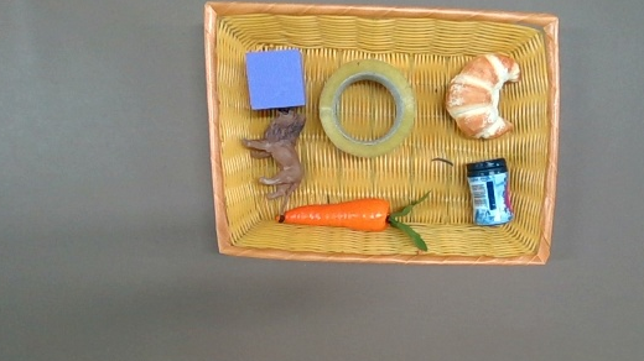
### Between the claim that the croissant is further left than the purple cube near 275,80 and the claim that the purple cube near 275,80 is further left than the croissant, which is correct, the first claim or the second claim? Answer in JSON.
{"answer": "the second claim"}

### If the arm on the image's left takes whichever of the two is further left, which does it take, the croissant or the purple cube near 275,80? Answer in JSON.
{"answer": "the purple cube"}

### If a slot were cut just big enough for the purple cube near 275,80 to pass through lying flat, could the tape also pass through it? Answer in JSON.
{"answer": "no"}

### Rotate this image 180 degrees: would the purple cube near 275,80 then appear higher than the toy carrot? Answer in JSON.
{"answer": "no"}

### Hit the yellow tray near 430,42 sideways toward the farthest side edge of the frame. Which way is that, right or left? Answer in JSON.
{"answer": "left"}

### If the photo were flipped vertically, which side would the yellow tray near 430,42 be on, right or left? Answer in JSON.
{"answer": "right"}

